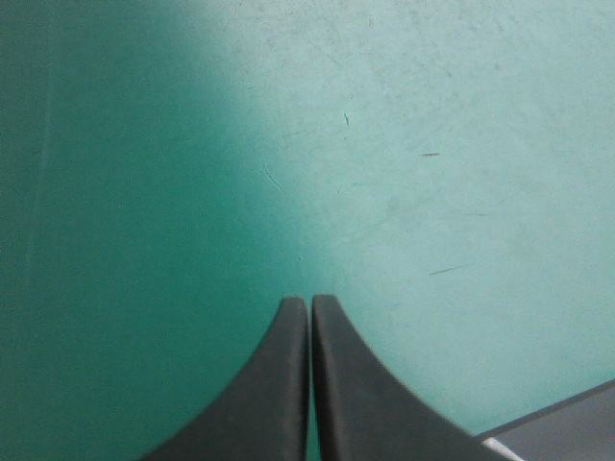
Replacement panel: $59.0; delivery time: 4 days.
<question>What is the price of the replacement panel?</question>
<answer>The replacement panel costs $59.0.</answer>
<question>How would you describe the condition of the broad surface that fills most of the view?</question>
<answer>It is a mostly bare, smooth surface with a few dark scuffs and scratches.</answer>
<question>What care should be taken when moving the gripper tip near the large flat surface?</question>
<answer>Move gently to avoid scratching it.</answer>
<question>Give the depth of the bare teal-green cover at <405, 144> relative to the camera. Answer in centimeters.</question>
<answer>25.6</answer>
<question>Tell which is farther away: the spot at <371, 95> or the spot at <481, 256>.</question>
<answer>spot at <371, 95></answer>
<question>How far away from the viewer does the spot at <547, 46> sit (centimeters)?</question>
<answer>26.4</answer>
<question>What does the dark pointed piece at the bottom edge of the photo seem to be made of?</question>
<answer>It seems to be made of dark plastic or rubber.</answer>
<question>Tell me the distance from the viewpoint to the spot at <30, 391>. Answer in centimeters.</question>
<answer>24.0</answer>
